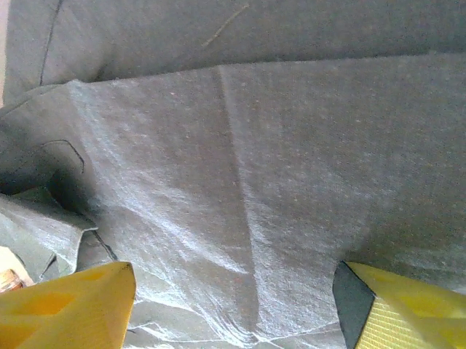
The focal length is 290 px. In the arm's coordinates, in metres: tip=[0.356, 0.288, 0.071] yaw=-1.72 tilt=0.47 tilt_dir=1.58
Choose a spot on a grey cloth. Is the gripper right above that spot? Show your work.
Grey cloth: at (234, 179)
Where the gripper would land: (267, 225)
Error right in the image: about -0.014 m
Error up in the image: about 0.018 m
Image right, in the arm's axes = (cos(yaw), sin(yaw)) = (cos(-1.72), sin(-1.72)) = (-0.149, -0.989)
Image up, in the arm's axes = (-sin(yaw), cos(yaw)) = (0.989, -0.149)
Move = error right * image right + error up * image up = -0.014 * (-0.149, -0.989) + 0.018 * (0.989, -0.149) = (0.020, 0.011) m
Target = tip + move = (0.356, 0.288) + (0.020, 0.011) = (0.376, 0.299) m
Distance to move = sqrt(0.020^2 + 0.011^2) = 0.023 m
Lined up (within 0.02 m)? 0.023 >= 0.02, so no
